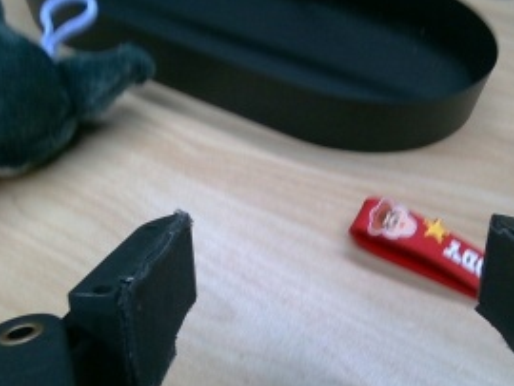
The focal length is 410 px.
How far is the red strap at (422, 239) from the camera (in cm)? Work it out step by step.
Actual size ≈ 2.0 cm
Edge pixels: (410, 268), (432, 219)
Size in pixels = sqrt((432 - 410)^2 + (268 - 219)^2) = 54 px
Distance = focal length * actual size / size in pixels = 410 * 2.0 / 54 = 15.2 cm
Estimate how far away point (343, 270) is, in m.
0.155
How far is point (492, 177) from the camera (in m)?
0.197
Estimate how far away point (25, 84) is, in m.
0.151
